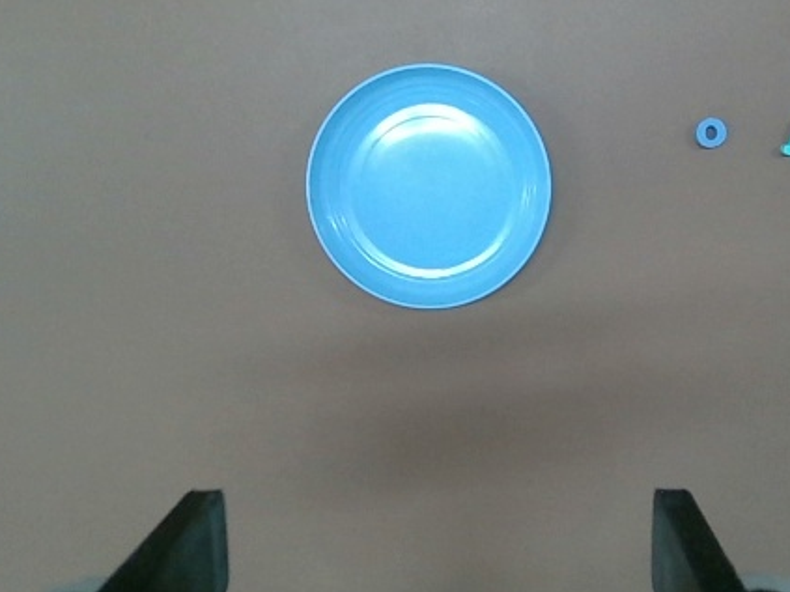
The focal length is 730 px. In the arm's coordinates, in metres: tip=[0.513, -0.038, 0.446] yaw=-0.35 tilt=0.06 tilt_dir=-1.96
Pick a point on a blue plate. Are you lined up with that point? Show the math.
Blue plate: pixel (430, 178)
Spot straight below the gripper: (476, 227)
Offset right in the image ≈ -0.037 m
Offset up in the image ≈ 0.043 m
Image right, in the arm's axes = (cos(yaw), sin(yaw)) = (cos(-0.35), sin(-0.35)) = (0.939, -0.343)
Image up, in the arm's axes = (-sin(yaw), cos(yaw)) = (0.343, 0.939)
Move = offset right · image right + offset up · image up = -0.037 · (0.939, -0.343) + 0.043 · (0.343, 0.939) = (-0.020, 0.053) m
Goal = tip + move = (0.513, -0.038) + (-0.020, 0.053) = (0.493, 0.015) m
Length of the move = √((-0.020)² + 0.053²) = 0.057 m
Lined up (within 0.02 m)? 0.057 ≥ 0.02, so no
